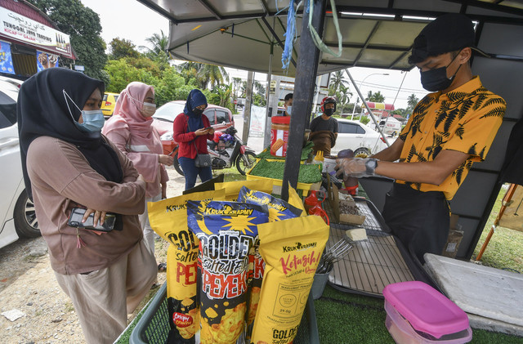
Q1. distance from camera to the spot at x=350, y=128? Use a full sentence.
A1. From the viewpoint of this photo, the spot at x=350, y=128 is 669.4 cm away.

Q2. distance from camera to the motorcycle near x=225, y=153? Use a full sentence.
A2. From the viewpoint of this photo, the motorcycle near x=225, y=153 is 449.9 cm away.

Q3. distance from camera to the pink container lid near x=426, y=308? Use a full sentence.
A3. From the viewpoint of this photo, the pink container lid near x=426, y=308 is 68.2 cm away.

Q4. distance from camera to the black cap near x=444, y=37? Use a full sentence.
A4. From the viewpoint of this photo, the black cap near x=444, y=37 is 95.8 cm away.

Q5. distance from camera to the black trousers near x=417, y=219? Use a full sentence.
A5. From the viewpoint of this photo, the black trousers near x=417, y=219 is 111.0 cm away.

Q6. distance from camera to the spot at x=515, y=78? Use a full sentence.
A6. From the viewpoint of this photo, the spot at x=515, y=78 is 189.5 cm away.

